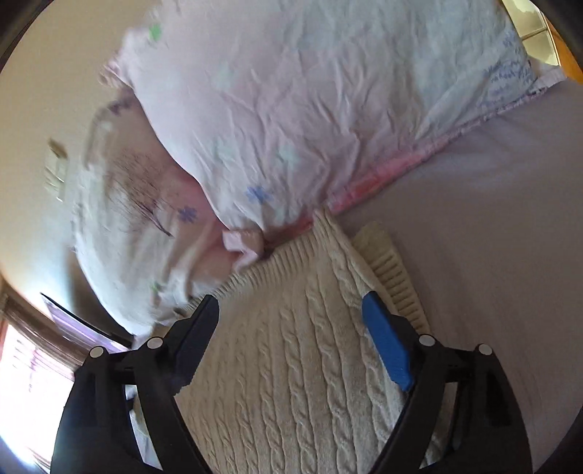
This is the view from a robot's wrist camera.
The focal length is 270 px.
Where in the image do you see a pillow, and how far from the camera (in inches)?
[310, 109], 6.7 in
